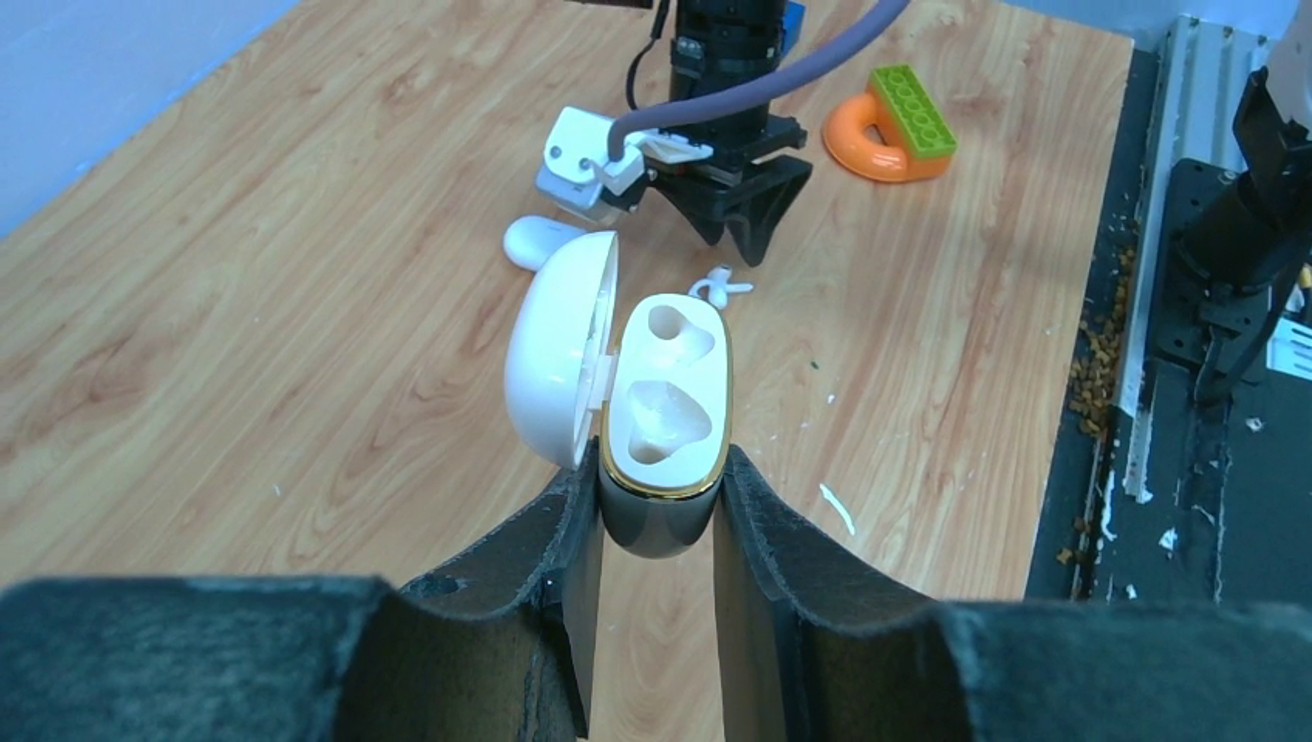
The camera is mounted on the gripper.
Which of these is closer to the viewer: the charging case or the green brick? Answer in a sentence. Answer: The closer one is the charging case.
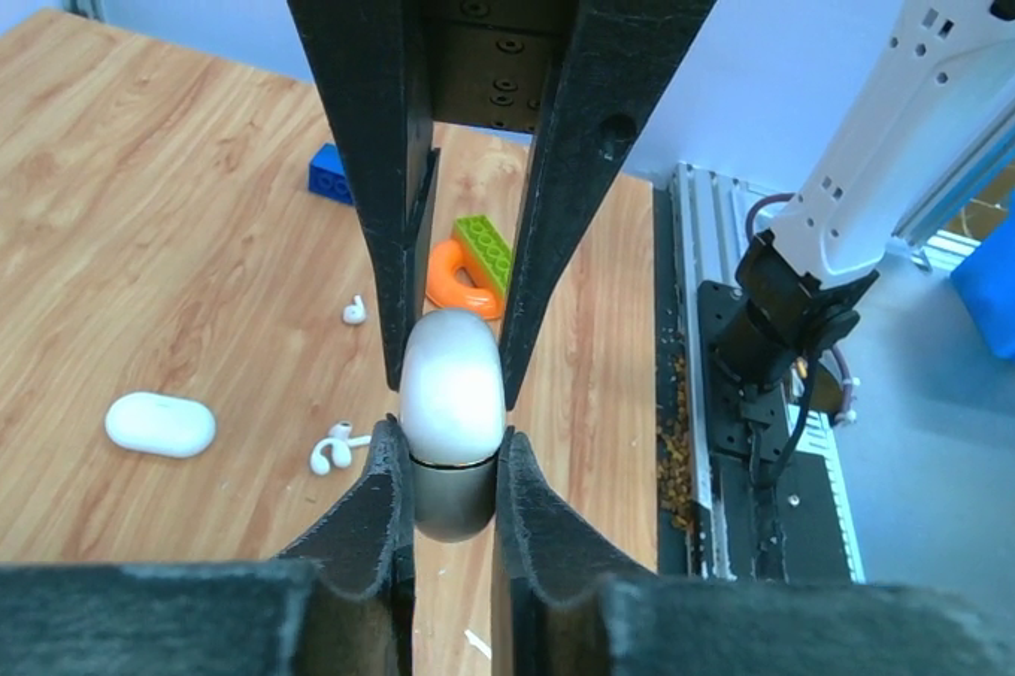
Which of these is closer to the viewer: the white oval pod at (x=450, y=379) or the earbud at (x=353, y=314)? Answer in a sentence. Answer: The closer one is the white oval pod.
